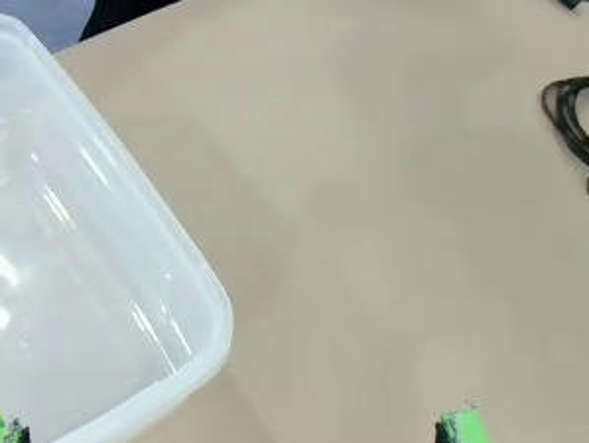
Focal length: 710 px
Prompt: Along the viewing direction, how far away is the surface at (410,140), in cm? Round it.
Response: Approximately 66 cm.

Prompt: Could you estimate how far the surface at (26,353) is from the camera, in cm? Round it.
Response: About 47 cm.

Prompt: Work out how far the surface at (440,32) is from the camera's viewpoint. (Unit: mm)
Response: Maybe 758 mm.

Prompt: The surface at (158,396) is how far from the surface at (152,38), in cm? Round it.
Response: Best guess: 42 cm.

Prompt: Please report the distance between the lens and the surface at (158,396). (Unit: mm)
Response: 363 mm or so.

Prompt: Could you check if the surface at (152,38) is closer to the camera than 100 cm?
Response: Yep.

